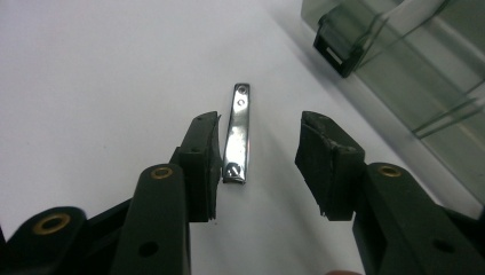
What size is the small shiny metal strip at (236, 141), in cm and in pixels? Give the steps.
Physical span ≈ 5.6 cm
Edge pixels: (234, 182), (241, 83)
Apparent span = √((241 - 234)² + (182 - 83)²) = 99 px
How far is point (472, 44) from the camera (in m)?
0.14
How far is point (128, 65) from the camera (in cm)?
15.8
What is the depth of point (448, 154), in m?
0.11
